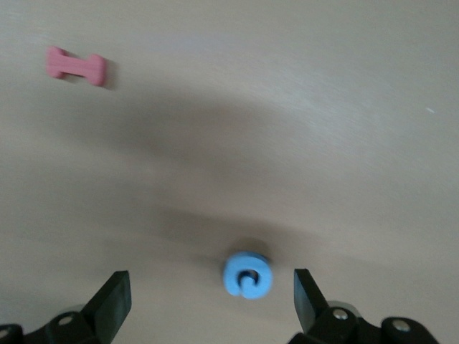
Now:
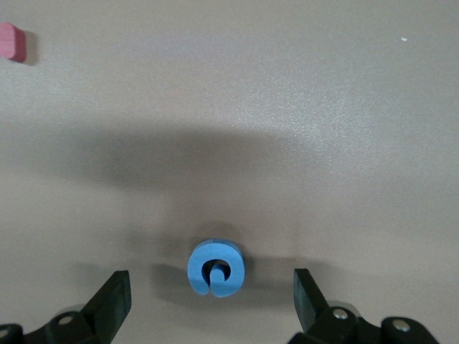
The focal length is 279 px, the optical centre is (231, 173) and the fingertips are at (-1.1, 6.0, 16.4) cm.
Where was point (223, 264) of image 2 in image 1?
[253, 273]
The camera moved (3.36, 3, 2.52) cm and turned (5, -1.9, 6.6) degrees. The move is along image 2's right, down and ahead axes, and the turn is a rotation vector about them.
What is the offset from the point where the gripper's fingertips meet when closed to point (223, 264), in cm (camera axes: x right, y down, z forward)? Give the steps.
In image 1: (253, 273)
Lens distortion: small
Corrected for the turn = (253, 273) rotated by (-5, 1.9, -6.6) degrees = (277, 298)
Disparity in x = 277 - 223 = 54 px
Pixels from centre = 277 - 231 = 46 px
Depth = (focal length * move right - pixels from centre * move ahead) / disparity = (279 * 3.36 - 46 * 2.52) / 54 = (937.44 - 115.92) / 54 = 821.52 / 54 = 15.2 cm
Right of the camera = (x - centre x) * depth / focal length = (223 - 231) * 15.2 / 279 = -0.4 cm
Down from the camera = (y - centre y) * depth / focal length = (264 - 173) * 15.2 / 279 = 5.0 cm
From the fingertips = (right, down, depth) - fingertips = (-0.4, 5.0, 15.2) - (-1.1, 6.0, 16.4) = (0.7, -1.0, -1.2) cm
Would the fingertips close on that exact spot? maybe
